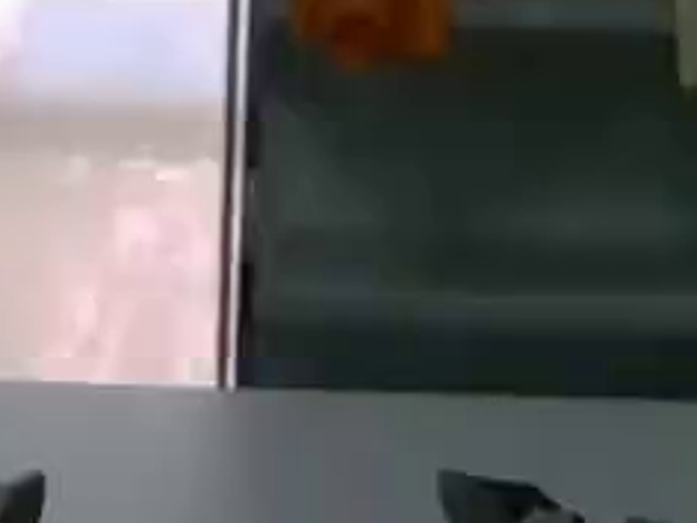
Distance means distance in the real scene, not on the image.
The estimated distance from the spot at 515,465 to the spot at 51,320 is 1.4 m.
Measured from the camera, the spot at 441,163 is 1.6 m away.
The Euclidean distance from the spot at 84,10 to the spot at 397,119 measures 0.6 m.
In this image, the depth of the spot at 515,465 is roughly 0.6 m.
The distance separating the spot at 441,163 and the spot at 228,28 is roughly 0.4 m.
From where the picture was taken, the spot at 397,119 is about 1.5 m away.
